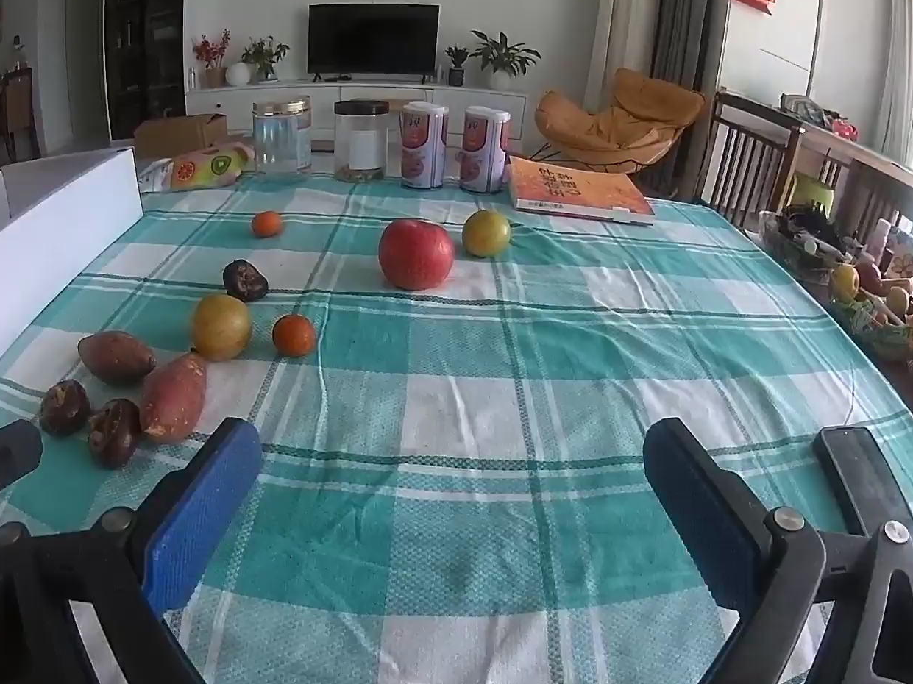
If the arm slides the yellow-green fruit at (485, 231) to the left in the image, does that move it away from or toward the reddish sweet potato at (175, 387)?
Toward.
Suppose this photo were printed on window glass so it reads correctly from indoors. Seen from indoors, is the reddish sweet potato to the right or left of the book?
Left.
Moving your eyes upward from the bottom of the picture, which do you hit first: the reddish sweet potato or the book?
The reddish sweet potato.
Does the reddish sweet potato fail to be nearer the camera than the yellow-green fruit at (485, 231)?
No.
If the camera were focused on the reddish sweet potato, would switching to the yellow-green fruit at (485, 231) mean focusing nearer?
No.
